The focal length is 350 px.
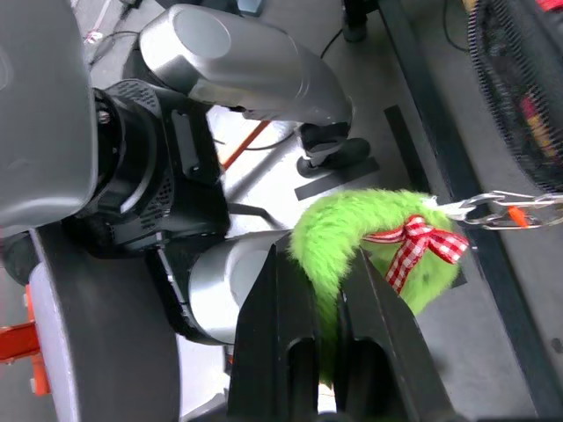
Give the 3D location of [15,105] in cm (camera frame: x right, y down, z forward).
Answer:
(-10.4, -4.2, 13.8)

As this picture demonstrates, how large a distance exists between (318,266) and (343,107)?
1.674 ft

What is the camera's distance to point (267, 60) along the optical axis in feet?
1.190

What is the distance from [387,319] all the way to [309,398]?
0.068 ft

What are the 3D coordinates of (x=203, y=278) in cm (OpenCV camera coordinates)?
(-5.6, 5.3, 26.6)

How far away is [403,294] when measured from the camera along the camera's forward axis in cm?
9.9

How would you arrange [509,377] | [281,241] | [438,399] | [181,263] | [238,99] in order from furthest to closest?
[509,377]
[238,99]
[181,263]
[281,241]
[438,399]

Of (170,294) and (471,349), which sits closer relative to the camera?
(170,294)

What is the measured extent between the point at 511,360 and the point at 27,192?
951mm

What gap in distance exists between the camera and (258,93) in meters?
0.377

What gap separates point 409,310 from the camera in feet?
0.224

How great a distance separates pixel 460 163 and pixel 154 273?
0.758m

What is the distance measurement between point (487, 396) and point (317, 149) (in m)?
0.687

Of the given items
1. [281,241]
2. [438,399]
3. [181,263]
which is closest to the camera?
[438,399]

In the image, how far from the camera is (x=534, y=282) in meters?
0.734

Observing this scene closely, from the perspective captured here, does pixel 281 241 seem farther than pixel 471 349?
No

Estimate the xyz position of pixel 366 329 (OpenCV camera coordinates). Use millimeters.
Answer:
(17, 22, 65)

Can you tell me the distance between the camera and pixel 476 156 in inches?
30.99

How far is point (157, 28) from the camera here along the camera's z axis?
0.301 meters

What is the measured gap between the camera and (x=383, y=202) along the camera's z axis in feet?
0.293

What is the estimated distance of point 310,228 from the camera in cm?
7.7

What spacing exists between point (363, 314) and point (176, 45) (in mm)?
299

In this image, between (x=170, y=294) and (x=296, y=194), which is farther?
(x=296, y=194)
